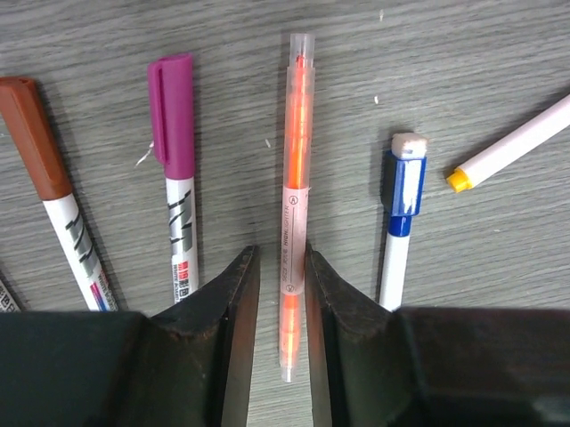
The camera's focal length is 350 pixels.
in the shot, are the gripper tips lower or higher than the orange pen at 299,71 lower
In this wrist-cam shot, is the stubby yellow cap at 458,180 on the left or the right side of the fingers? right
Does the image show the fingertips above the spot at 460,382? yes
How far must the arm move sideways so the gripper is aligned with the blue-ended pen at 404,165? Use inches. right by 1.8 inches
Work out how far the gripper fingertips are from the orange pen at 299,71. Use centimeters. 7.3 centimeters
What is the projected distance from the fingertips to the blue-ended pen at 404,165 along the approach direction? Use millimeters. 11 millimeters
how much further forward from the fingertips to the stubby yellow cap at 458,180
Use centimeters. 1.4 centimeters
